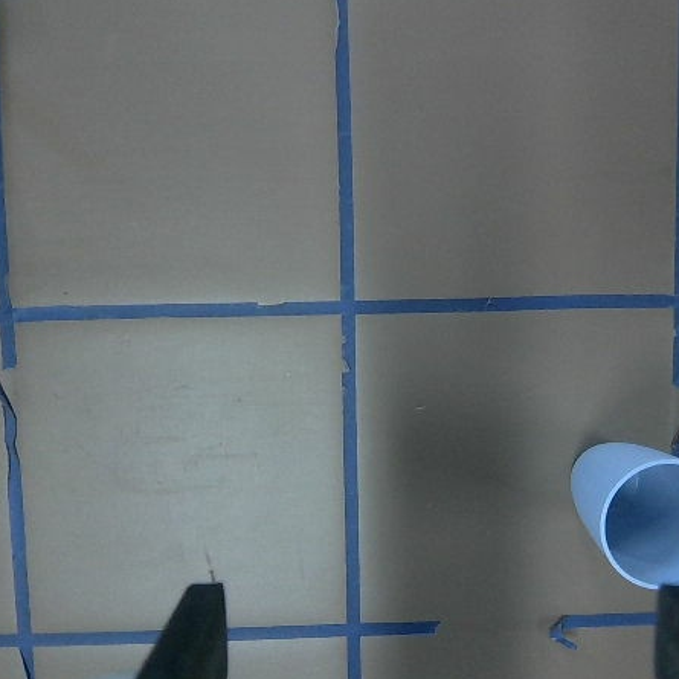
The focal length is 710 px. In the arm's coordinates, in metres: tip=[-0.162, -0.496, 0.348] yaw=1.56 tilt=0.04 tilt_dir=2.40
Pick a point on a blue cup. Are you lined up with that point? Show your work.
Blue cup: at (656, 513)
Spot straight below the gripper: (385, 389)
Gap right in the picture ≈ 0.188 m
Gap up in the picture ≈ -0.084 m
Picture right, in the arm's axes = (cos(yaw), sin(yaw)) = (cos(1.56), sin(1.56)) = (0.011, 1.000)
Picture up, in the arm's axes = (-sin(yaw), cos(yaw)) = (-1.000, 0.011)
Move = gap right · picture right + gap up · picture up = 0.188 · (0.011, 1.000) + (-0.084) · (-1.000, 0.011) = (0.086, 0.187) m
Target = tip + move = (-0.162, -0.496) + (0.086, 0.187) = (-0.076, -0.309) m
Distance to move = √(0.086² + 0.187²) = 0.206 m
Lined up (within 0.02 m)? 0.206 ≥ 0.02, so no
